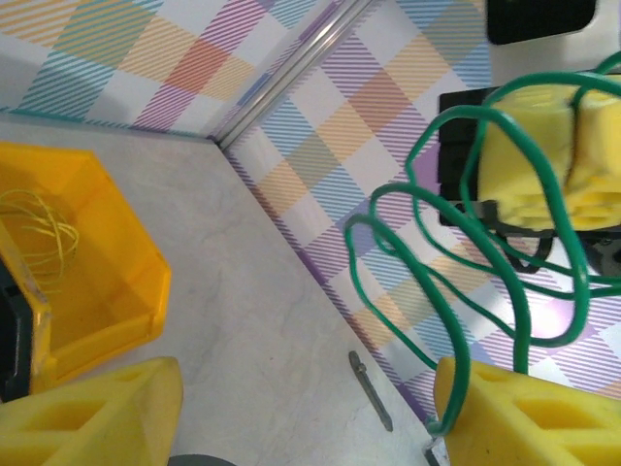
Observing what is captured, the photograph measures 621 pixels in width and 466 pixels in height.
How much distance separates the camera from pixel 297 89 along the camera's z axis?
78.3cm

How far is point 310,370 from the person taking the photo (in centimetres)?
54.7

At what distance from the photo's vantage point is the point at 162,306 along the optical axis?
340mm

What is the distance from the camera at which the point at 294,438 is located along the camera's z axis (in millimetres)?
439

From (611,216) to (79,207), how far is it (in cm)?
39.4

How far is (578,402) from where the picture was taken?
0.220ft

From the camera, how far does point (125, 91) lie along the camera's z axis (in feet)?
1.750

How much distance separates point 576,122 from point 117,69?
535 millimetres

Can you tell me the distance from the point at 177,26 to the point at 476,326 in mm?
713

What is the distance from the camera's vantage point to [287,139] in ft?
2.641

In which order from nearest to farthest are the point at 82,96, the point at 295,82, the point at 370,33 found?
the point at 82,96 < the point at 370,33 < the point at 295,82

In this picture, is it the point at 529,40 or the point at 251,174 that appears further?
the point at 251,174

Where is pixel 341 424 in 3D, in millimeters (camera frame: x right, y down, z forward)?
(50, 263, 523)

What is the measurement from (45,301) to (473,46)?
73.3 centimetres

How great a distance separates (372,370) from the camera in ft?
2.268

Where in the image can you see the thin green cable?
(456,340)

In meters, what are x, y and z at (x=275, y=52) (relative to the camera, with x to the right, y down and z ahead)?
(-0.055, -0.335, 0.701)
